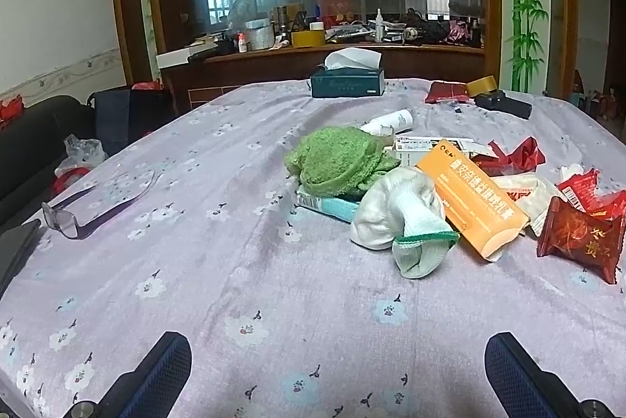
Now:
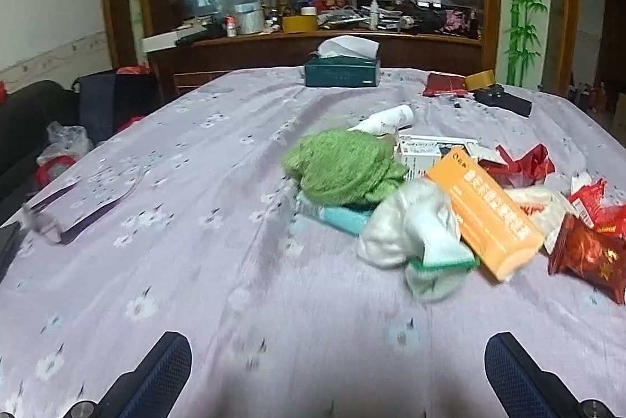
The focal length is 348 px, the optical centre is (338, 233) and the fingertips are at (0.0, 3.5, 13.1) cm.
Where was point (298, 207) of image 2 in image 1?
[299, 200]
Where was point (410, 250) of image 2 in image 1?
[396, 229]
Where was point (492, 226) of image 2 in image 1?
[476, 209]
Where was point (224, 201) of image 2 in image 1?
[230, 197]
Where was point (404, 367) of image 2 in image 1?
[388, 335]
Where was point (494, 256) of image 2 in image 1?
[478, 236]
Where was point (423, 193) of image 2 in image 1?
[406, 176]
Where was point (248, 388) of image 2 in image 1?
[241, 350]
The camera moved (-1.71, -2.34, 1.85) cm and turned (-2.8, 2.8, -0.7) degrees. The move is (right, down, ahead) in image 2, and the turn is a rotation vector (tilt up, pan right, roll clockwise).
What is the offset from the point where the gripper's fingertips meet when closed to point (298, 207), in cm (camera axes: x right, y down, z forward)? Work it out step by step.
Match in image 1: (299, 200)
Lens distortion: small
With the camera's turn undone = (299, 200) rotated by (2.8, -2.8, 0.7) degrees = (282, 182)
Parallax in y = 182 − 207 = -25 px
Pixels from centre = 182 − 233 = -51 px
Depth = (focal length × move down − pixels from centre × move ahead) / parallax = (348 × (-2.34) − (-51) × 1.85) / (-25) = (-814.32 − (-94.35)) / (-25) = -719.97 / (-25) = 28.8 cm
Right of the camera = (x − centre x) × depth / focal length = (298 − 338) × 28.8 / 348 = -3.3 cm
Down from the camera = (y − centre y) × depth / focal length = (207 − 233) × 28.8 / 348 = -2.2 cm
Offset = (right, down, depth) − fingertips = (-3.3, -2.2, 28.8) − (0.0, 3.5, 13.1) = (-3.3, -5.7, 15.7) cm
Between the fingers? no
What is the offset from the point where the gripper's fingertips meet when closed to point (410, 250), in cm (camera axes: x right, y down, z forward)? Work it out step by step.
Match in image 1: (396, 229)
Lens distortion: small
With the camera's turn undone = (396, 229) rotated by (2.8, -2.8, 0.7) degrees = (379, 213)
Parallax in y = 213 − 250 = -37 px
Pixels from centre = 213 − 233 = -20 px
Depth = (focal length × move down − pixels from centre × move ahead) / parallax = (348 × (-2.34) − (-20) × 1.85) / (-37) = (-814.32 − (-37)) / (-37) = -777.32 / (-37) = 21.0 cm
Right of the camera = (x − centre x) × depth / focal length = (410 − 338) × 21.0 / 348 = 4.3 cm
Down from the camera = (y − centre y) × depth / focal length = (250 − 233) × 21.0 / 348 = 1.0 cm
Offset = (right, down, depth) − fingertips = (4.3, 1.0, 21.0) − (0.0, 3.5, 13.1) = (4.3, -2.5, 7.9) cm
Between the fingers? no
